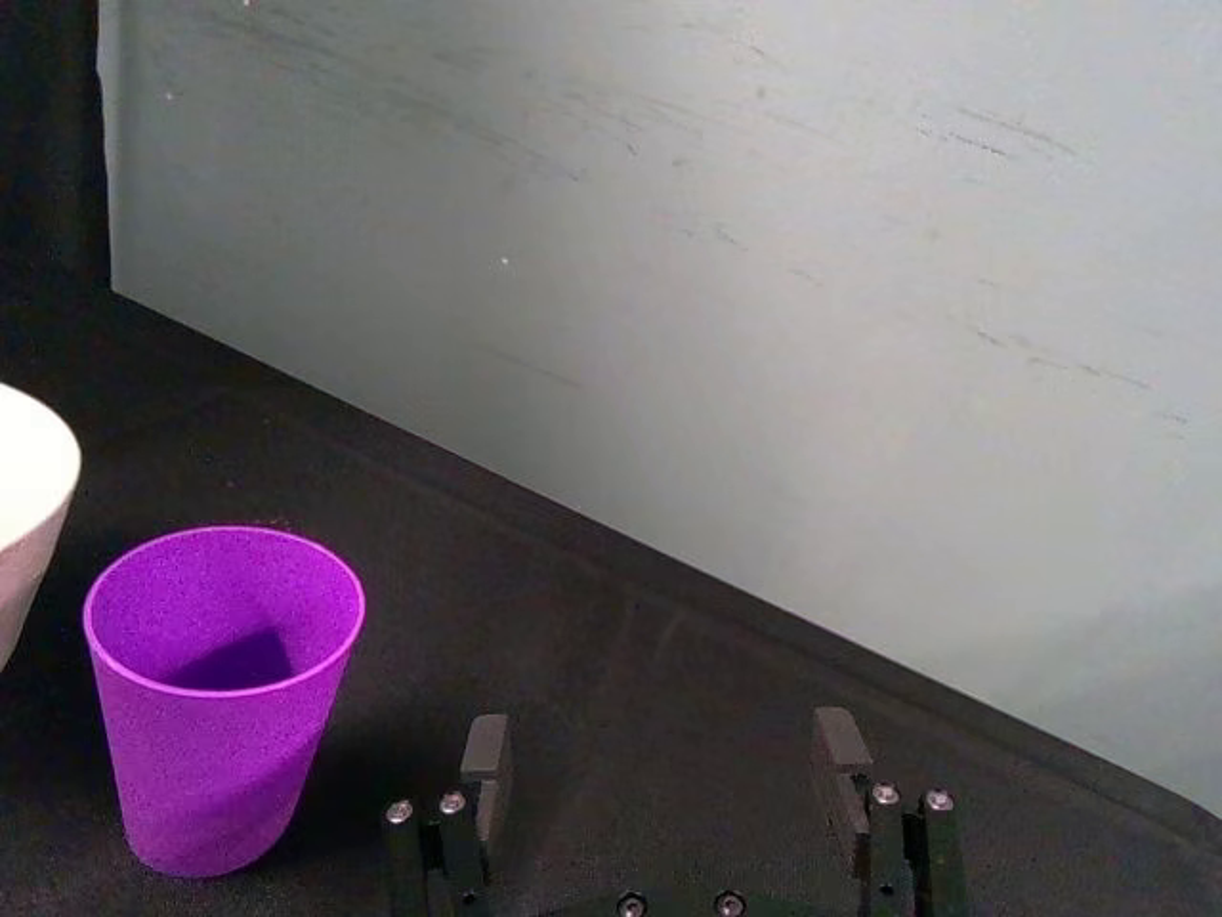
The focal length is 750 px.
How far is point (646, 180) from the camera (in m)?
0.645
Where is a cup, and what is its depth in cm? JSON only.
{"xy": [218, 698], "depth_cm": 16.4}
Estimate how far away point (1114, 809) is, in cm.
36.4
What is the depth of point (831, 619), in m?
0.736
